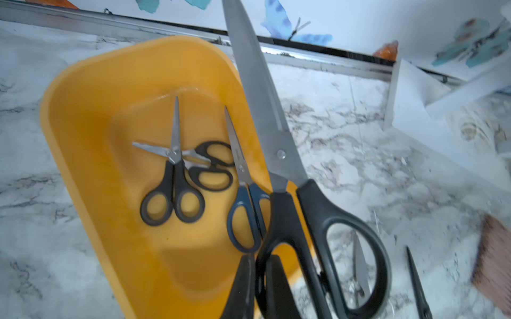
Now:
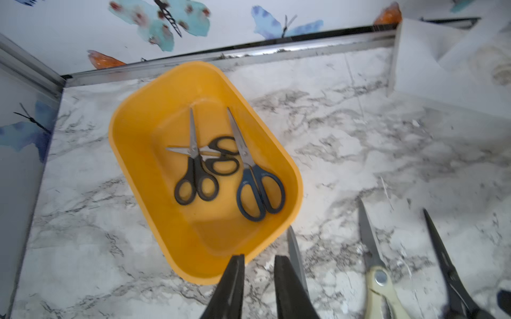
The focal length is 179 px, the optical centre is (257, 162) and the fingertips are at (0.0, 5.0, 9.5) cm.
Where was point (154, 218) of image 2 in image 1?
[105, 240]
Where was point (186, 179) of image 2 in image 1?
[160, 190]
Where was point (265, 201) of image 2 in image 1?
[262, 229]
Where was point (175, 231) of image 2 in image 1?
[136, 261]
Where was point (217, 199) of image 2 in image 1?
[200, 221]
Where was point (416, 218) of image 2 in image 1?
[401, 255]
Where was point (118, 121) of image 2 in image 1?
[61, 91]
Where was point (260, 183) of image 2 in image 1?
[257, 206]
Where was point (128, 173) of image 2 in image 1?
[68, 170]
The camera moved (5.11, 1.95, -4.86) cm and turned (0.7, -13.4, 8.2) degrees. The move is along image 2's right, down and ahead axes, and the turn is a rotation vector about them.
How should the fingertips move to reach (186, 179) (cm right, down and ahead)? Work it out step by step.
Same point in image 1: (160, 190)
Lens distortion: small
With the camera's turn undone = (160, 190) rotated by (-0.7, 13.4, -8.2) degrees = (213, 199)
Parallax in x = 213 - 186 = 27 px
Pixels from centre = 213 - 257 = -44 px
Depth = (focal length * move right - pixels from centre * move ahead) / parallax = (179 * 5.11 - (-44) * (-4.86)) / 27 = (914.69 - 213.84) / 27 = 700.85 / 27 = 26.0 cm
Right of the camera ≈ -10.4 cm
Down from the camera ≈ 2.3 cm
Offset = (right, down, depth) - fingertips = (-10.4, 2.3, 26.0) - (0.0, 5.0, 9.5) = (-10.4, -2.7, 16.5) cm
Is that point where the fingertips would close? no
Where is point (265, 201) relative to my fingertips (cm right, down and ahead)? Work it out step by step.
Same point in image 1: (262, 229)
Lens distortion: small
With the camera's turn undone = (262, 229) rotated by (-0.7, 13.4, -8.2) degrees = (315, 230)
Parallax in x = 315 - 265 = 50 px
Pixels from centre = 315 - 257 = 58 px
Depth = (focal length * move right - pixels from centre * move ahead) / parallax = (179 * 5.11 - 58 * (-4.86)) / 50 = (914.69 - (-281.88)) / 50 = 1196.57 / 50 = 23.9 cm
Right of the camera ≈ 1.0 cm
Down from the camera ≈ 4.9 cm
Offset = (right, down, depth) - fingertips = (1.0, 4.9, 23.9) - (0.0, 5.0, 9.5) = (1.0, -0.1, 14.4) cm
Is that point where the fingertips would close? no
